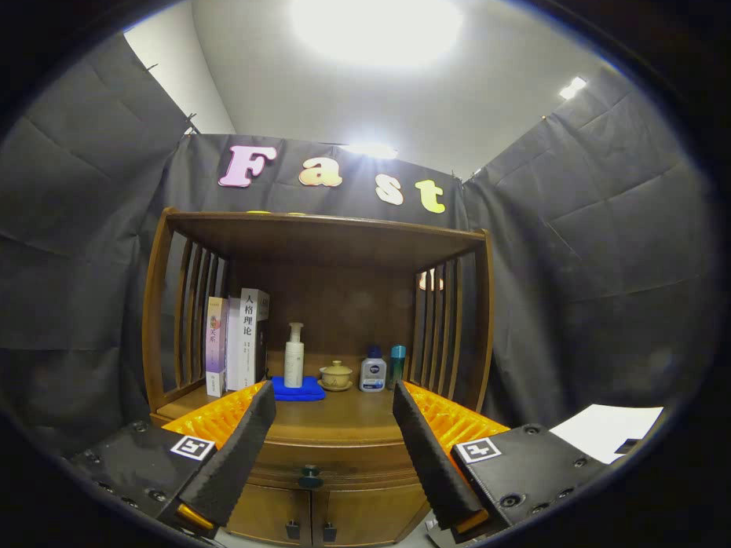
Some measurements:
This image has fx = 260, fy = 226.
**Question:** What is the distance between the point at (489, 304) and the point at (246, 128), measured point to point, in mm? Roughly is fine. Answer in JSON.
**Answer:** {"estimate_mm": 2720}

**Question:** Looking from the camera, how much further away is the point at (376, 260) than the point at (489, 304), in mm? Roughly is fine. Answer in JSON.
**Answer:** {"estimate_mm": 219}

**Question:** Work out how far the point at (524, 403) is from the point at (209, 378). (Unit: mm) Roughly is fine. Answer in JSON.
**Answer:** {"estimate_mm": 1070}

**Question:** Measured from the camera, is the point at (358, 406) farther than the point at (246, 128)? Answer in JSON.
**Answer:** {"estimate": false}

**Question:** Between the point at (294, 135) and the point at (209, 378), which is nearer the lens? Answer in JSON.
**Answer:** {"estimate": "point at (209, 378)"}

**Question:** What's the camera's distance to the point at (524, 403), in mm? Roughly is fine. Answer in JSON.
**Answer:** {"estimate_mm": 752}

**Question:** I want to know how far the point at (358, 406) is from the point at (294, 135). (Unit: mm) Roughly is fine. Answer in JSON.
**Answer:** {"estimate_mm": 2630}

